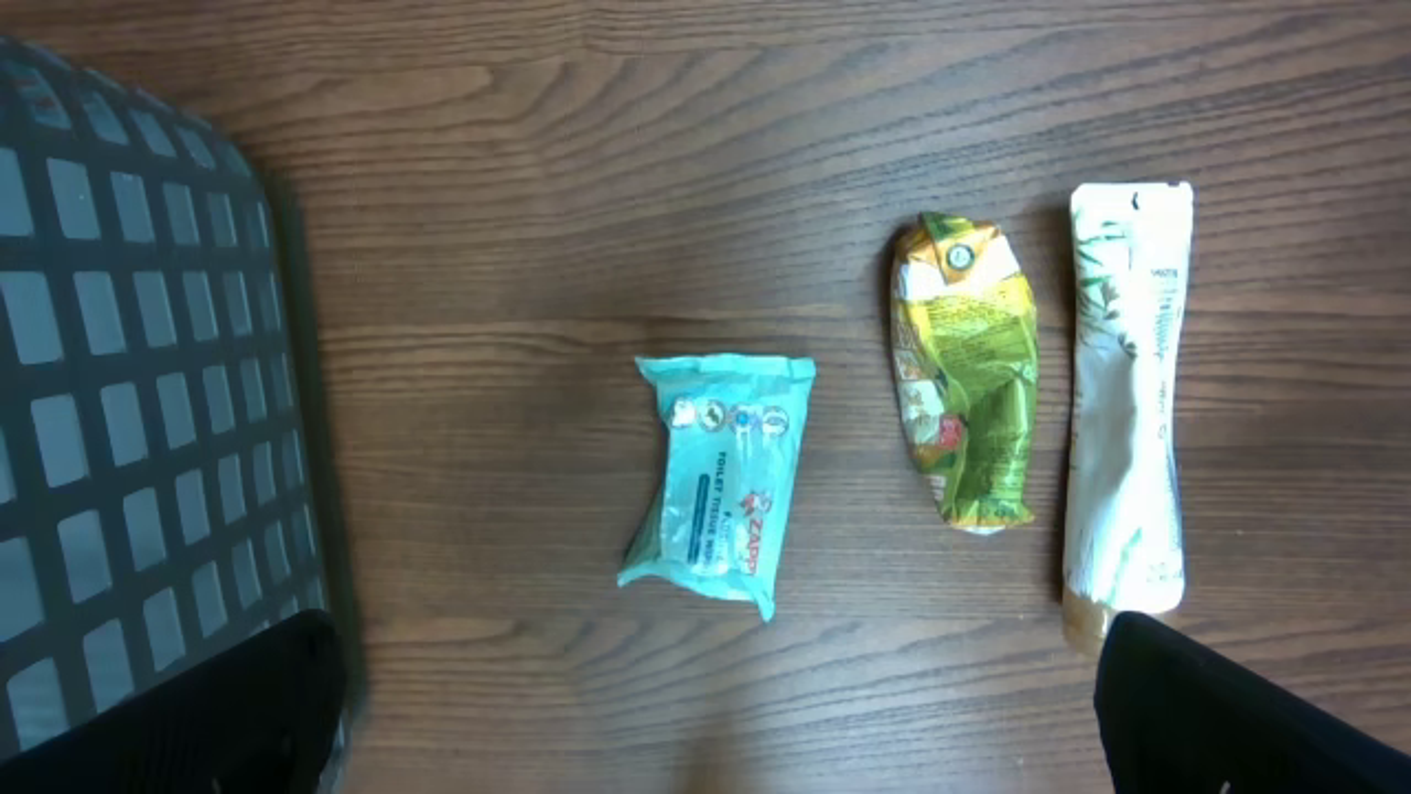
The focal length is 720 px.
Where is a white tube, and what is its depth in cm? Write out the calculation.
Location: (1125, 561)
Edges: (1072, 416), (1171, 418)
Size in the image = √((1171 − 1072)² + (418 − 416)²) = 99 px
True size ≈ 4.5 cm
Depth = focal length × true size ÷ size in the image = 720 × 4.5 ÷ 99 = 32.7 cm
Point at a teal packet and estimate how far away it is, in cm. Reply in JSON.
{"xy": [733, 398], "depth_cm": 34.1}
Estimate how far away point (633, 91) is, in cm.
34.0
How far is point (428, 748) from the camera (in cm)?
41.4
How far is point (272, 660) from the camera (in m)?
0.077
